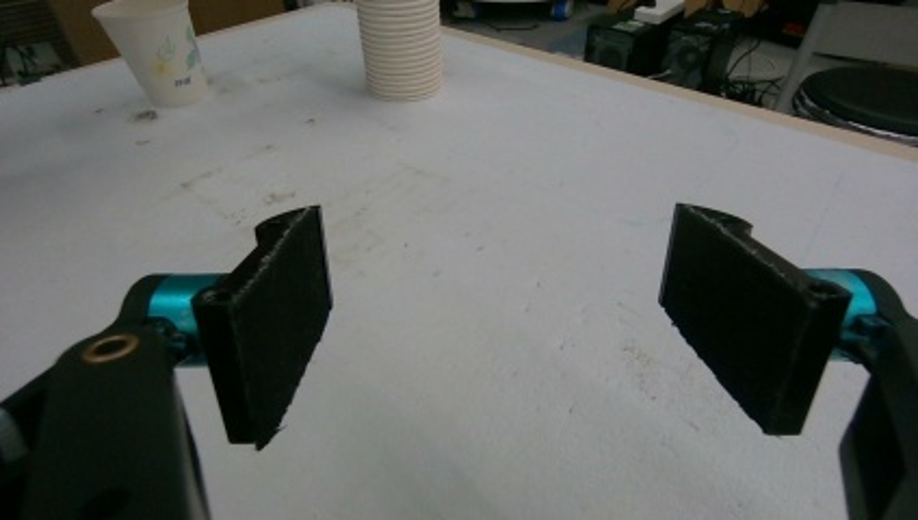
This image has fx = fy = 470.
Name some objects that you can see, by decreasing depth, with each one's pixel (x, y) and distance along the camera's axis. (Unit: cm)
black electronic device: [622, 42]; 152.0 cm
black electronic device: [700, 46]; 151.1 cm
black round stool: [882, 102]; 88.1 cm
stacked white paper cups: [401, 50]; 40.4 cm
white paper cup: [156, 40]; 39.6 cm

